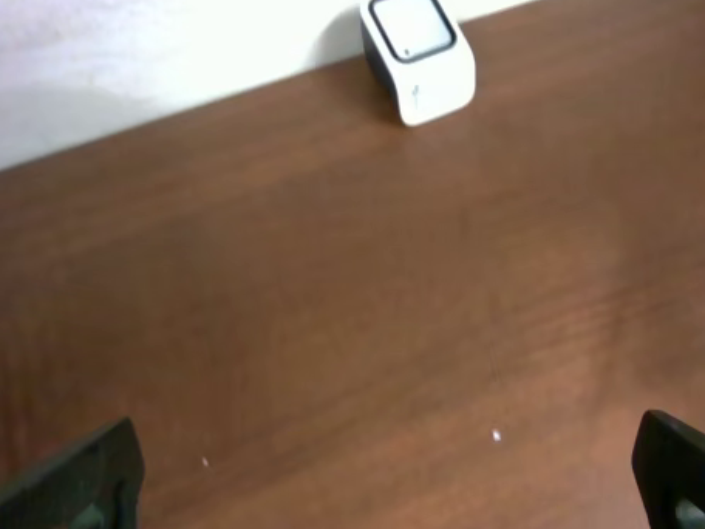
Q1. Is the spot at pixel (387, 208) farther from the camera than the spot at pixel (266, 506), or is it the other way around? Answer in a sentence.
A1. It would be the spot at pixel (387, 208).

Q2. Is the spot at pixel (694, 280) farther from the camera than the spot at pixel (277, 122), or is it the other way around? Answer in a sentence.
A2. It would be the spot at pixel (277, 122).

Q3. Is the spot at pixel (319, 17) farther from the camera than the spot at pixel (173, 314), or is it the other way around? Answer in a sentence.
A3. It would be the spot at pixel (319, 17).

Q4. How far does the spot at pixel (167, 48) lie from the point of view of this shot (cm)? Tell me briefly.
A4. Looks like 53.5 cm.

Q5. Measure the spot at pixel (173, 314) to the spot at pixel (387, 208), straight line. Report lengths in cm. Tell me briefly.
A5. Approximately 22.0 cm.

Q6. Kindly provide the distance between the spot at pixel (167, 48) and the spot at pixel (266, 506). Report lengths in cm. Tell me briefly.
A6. Estimated: 45.2 cm.

